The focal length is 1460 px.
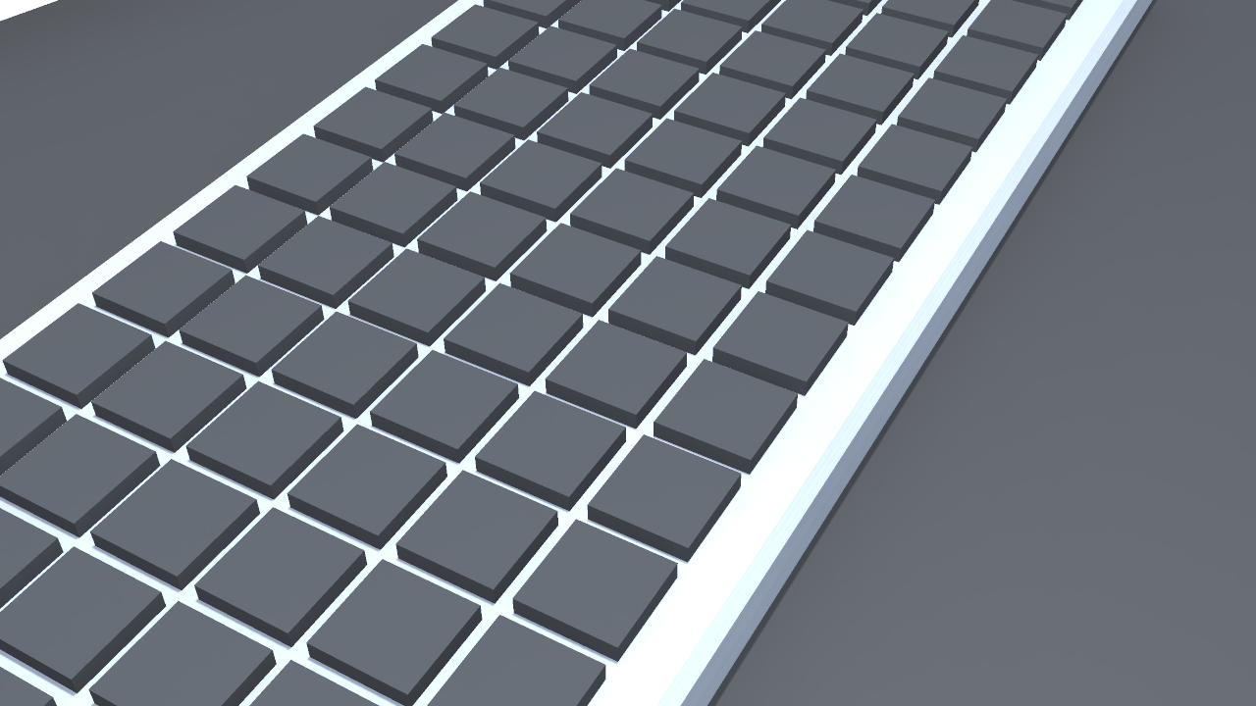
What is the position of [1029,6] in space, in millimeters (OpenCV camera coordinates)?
(85, -73, 308)

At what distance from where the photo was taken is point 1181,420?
240 mm

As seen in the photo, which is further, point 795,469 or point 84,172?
point 84,172

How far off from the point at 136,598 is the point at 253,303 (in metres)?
0.061

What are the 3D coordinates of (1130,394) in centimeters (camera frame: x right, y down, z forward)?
(8.4, 0.7, 24.4)

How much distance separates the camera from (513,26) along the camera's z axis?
304 mm

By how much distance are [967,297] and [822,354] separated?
0.161 ft

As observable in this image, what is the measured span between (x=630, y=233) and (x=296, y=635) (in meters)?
0.094

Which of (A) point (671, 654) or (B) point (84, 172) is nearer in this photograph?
(A) point (671, 654)

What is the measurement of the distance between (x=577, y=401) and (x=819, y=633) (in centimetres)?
5.0

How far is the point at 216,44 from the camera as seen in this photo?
0.333 m

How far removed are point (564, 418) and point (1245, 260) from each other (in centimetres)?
13.8

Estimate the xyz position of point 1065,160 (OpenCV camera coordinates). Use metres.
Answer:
(0.088, -0.039, 0.296)

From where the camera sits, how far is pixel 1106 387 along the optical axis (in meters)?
0.246

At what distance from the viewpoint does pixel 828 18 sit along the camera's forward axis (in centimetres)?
30.5

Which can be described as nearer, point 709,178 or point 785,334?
point 785,334

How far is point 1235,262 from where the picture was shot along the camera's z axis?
0.887 feet

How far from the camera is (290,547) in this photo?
198 mm

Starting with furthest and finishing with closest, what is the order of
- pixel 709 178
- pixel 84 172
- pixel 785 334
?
pixel 84 172
pixel 709 178
pixel 785 334

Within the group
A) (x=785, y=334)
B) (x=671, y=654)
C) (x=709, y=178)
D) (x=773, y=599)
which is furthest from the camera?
(x=709, y=178)

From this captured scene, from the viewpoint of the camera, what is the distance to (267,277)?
24.5 centimetres

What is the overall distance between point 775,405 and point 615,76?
0.318ft

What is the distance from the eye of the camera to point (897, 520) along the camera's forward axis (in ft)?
0.734
